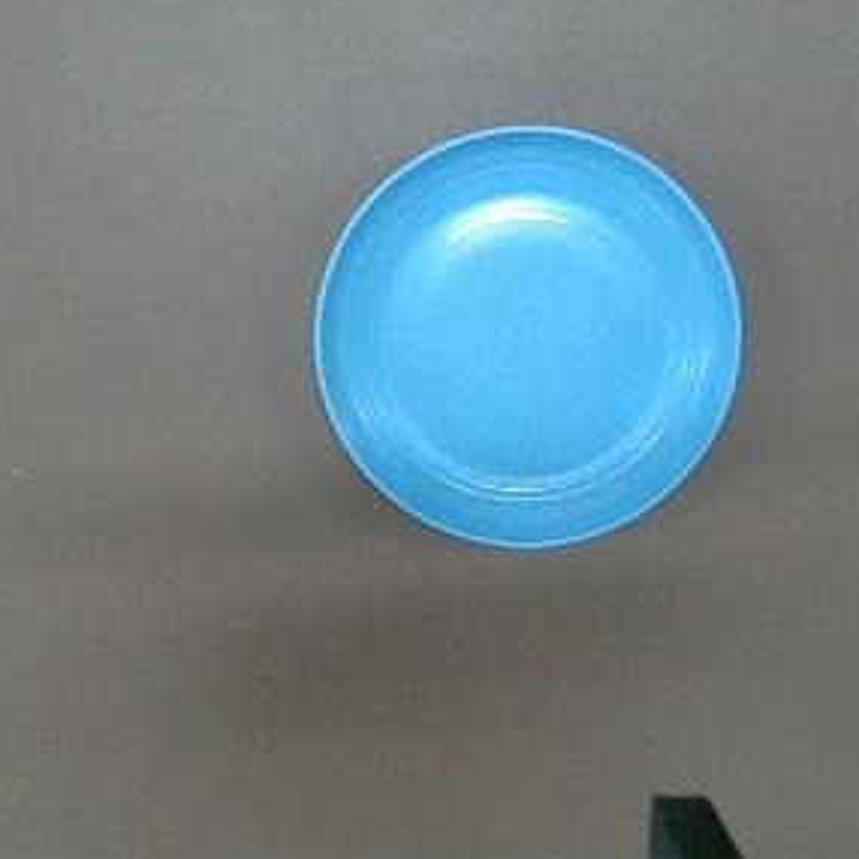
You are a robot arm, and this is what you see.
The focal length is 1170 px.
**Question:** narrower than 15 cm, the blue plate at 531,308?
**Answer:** no

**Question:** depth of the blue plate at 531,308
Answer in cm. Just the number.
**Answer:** 56.0

